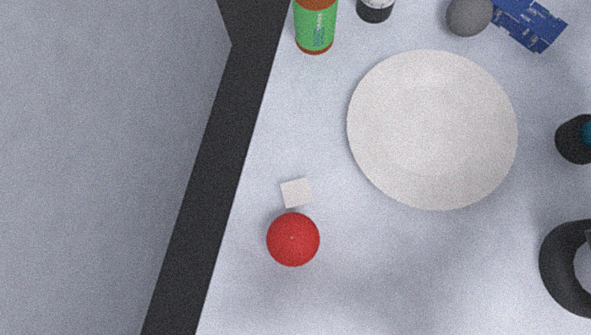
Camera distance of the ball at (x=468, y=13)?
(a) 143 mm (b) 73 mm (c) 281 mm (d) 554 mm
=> (d)
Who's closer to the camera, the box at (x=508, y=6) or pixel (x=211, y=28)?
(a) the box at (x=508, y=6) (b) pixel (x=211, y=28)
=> (a)
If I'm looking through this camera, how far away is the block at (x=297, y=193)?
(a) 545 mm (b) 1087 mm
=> (a)
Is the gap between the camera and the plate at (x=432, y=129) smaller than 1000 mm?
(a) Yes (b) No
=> (a)
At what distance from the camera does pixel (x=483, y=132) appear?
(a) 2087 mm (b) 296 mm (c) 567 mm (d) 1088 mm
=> (c)
